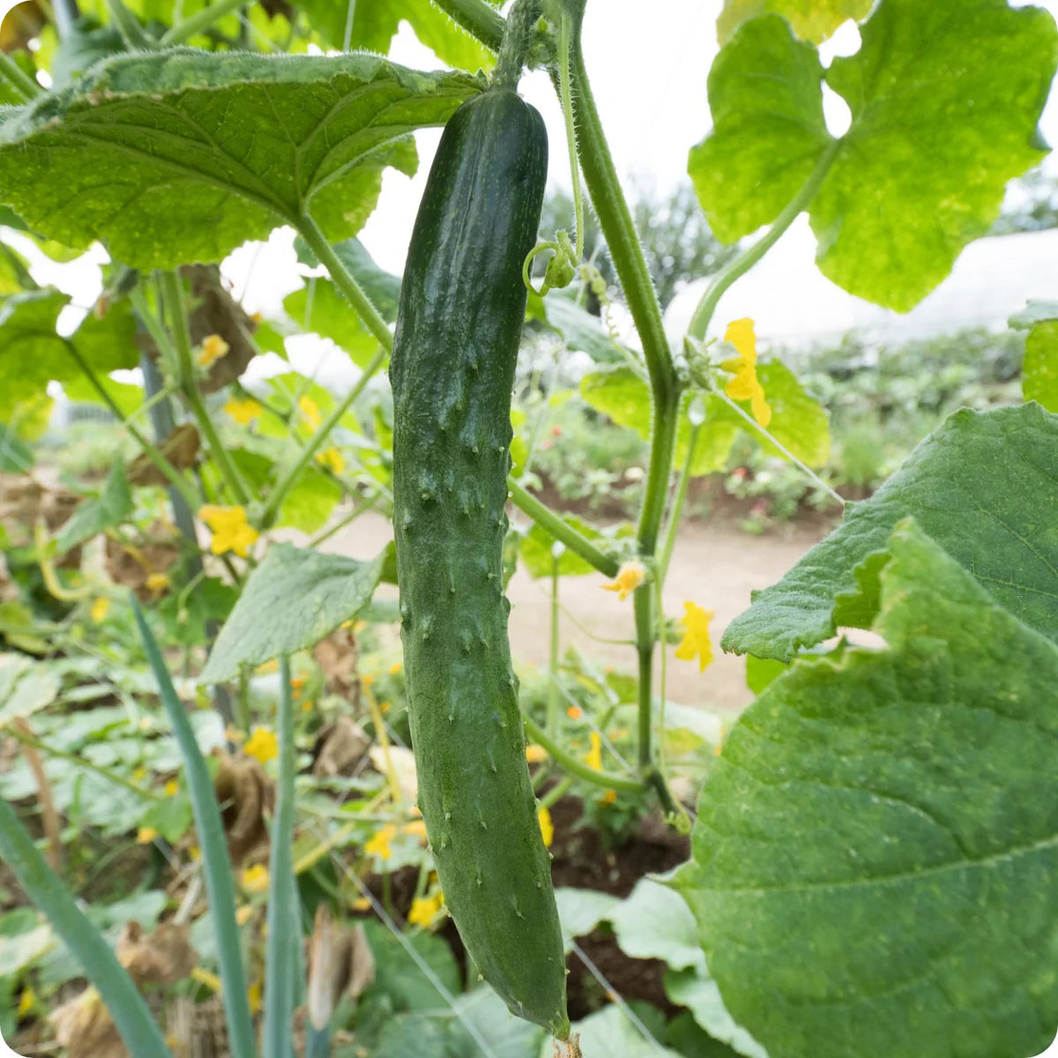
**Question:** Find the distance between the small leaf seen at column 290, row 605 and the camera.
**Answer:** Somewhere near 12.1 in.

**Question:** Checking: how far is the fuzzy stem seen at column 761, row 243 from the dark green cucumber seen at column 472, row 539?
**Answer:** About 6.2 in apart.

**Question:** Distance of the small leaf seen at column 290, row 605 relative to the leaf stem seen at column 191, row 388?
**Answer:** It's about 6.7 in.

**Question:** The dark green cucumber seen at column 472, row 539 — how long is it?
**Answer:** Around 7.7 in long.

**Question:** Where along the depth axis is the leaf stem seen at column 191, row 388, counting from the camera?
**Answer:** Estimated at 17.3 in.

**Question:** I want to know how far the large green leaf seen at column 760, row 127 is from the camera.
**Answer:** I'd estimate 13.9 in.

